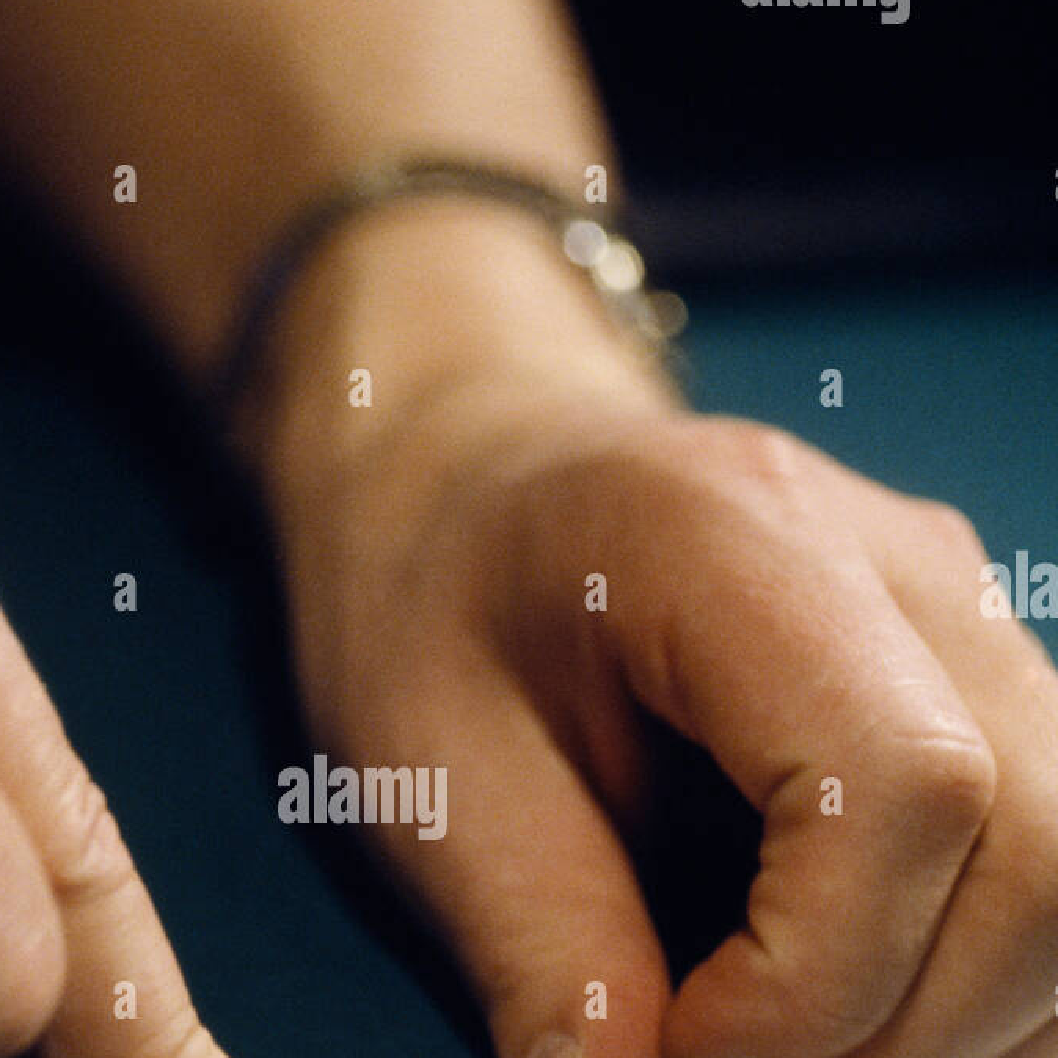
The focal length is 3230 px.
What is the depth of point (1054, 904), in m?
0.328
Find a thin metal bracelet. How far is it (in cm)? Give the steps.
Pixel: (443, 181)
Endpoints: (251, 281), (627, 240)
Span in the image = √((627 - 251)² + (281 - 240)²) = 378 px
True span ≈ 5.6 cm
Distance = focal length × true span / span in the image = 3230 × 5.6 / 378 = 47.9 cm
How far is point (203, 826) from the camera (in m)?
0.384
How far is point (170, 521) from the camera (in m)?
0.487
